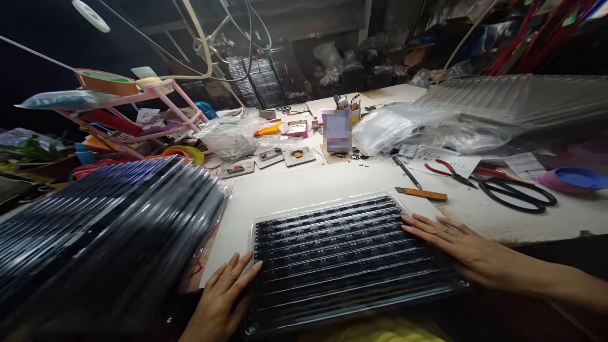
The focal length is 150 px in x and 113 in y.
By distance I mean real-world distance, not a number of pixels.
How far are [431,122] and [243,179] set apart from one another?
62.0cm

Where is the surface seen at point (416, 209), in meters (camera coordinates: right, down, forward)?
(0.225, 0.113, 0.315)

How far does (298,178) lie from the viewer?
1.469 ft

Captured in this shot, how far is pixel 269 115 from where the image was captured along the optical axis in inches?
35.86

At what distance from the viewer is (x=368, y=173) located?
16.84 inches

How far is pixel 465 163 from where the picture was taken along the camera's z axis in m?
0.392

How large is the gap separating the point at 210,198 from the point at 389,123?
601mm

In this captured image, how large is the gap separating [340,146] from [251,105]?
8.843 feet

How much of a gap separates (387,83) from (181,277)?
3354mm

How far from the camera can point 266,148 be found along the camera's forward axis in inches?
24.12

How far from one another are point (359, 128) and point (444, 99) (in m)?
0.255

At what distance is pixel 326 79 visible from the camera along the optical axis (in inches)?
81.90

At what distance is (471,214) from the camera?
0.304m

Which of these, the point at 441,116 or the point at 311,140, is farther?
the point at 311,140

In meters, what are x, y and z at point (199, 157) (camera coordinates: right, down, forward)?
(-0.435, -0.064, 0.585)

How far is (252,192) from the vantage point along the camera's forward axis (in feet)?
1.403

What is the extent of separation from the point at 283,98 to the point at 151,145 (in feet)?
7.259

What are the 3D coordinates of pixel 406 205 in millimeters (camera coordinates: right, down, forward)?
(213, 105, 327)

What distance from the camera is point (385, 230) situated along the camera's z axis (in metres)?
0.285
